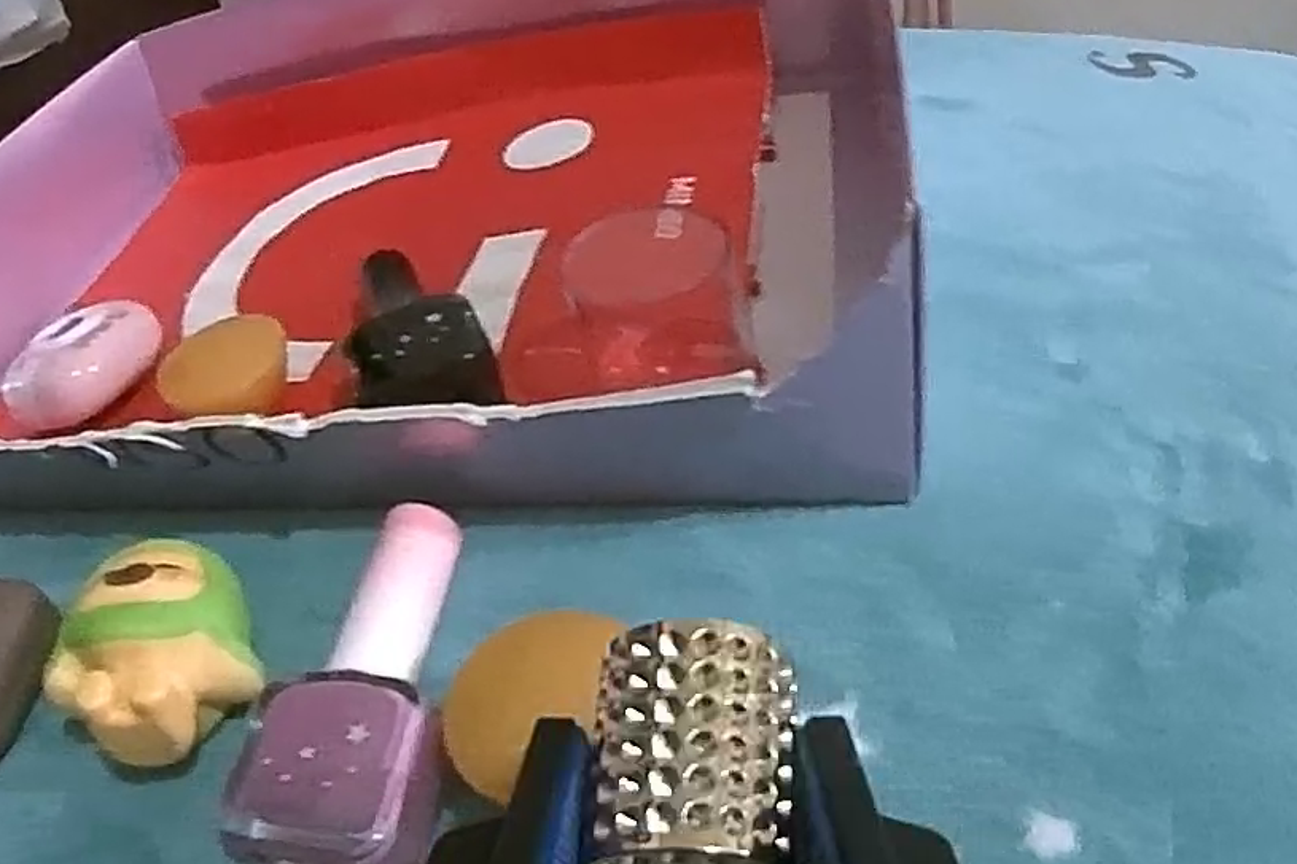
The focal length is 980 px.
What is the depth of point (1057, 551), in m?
0.181
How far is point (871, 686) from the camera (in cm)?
16.7
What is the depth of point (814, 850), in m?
0.099
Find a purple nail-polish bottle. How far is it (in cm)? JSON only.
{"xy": [333, 785], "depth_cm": 14.7}
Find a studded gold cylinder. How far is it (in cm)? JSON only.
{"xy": [696, 713], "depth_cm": 11.3}
